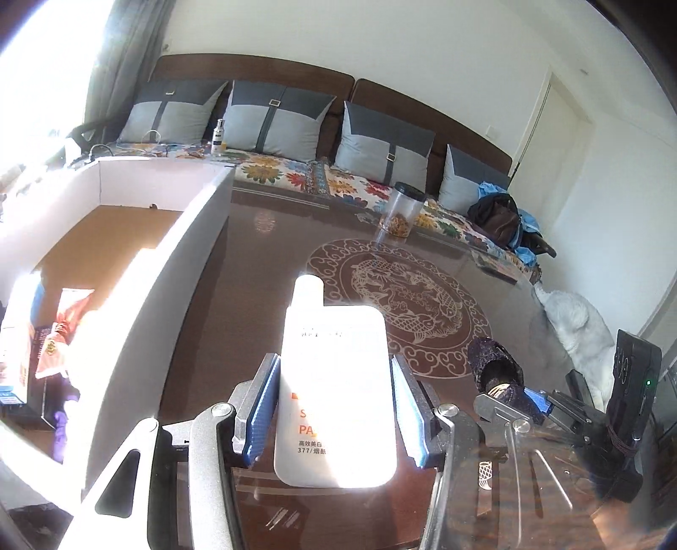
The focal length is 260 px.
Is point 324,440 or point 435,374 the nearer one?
point 324,440

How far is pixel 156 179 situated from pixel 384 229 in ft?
1.714

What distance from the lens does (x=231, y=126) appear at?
3.480ft

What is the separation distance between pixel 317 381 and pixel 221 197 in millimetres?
339

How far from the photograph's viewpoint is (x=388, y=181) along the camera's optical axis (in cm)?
130.3

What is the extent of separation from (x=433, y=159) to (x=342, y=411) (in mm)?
1701

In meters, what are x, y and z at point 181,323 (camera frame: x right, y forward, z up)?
(-0.162, 0.247, -0.032)

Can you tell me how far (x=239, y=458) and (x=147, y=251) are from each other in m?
0.365

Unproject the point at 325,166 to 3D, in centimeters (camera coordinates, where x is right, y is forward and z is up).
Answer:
(-3.2, 123.4, 65.3)

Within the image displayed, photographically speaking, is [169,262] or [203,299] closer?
[169,262]

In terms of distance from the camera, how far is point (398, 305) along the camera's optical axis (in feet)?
1.307

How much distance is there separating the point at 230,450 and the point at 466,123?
201.2 cm

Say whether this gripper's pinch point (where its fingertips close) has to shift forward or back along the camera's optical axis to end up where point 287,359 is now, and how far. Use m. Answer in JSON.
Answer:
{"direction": "back", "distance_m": 0.019}

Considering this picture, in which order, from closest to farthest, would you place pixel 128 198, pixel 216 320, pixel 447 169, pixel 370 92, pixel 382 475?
pixel 382 475 → pixel 216 320 → pixel 128 198 → pixel 370 92 → pixel 447 169

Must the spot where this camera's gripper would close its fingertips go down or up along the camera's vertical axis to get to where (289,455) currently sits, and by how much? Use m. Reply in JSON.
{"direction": "down", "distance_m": 0.027}

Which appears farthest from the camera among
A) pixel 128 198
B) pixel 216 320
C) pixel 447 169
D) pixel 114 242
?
pixel 447 169

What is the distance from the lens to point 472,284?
1.834ft

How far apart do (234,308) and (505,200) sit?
1627 mm

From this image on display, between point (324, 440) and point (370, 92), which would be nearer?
point (324, 440)

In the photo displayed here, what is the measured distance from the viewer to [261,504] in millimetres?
148

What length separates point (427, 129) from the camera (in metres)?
1.314

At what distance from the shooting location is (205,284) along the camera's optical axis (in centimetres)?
30.8

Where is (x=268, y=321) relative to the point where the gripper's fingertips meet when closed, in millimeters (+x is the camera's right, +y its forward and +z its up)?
(-74, 167, 2)

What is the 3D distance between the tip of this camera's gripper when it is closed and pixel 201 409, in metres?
0.147

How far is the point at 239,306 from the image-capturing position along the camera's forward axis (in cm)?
30.0

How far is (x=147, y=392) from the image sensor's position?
0.151 m

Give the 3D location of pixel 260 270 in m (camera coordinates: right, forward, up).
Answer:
(-0.101, 0.360, 0.032)
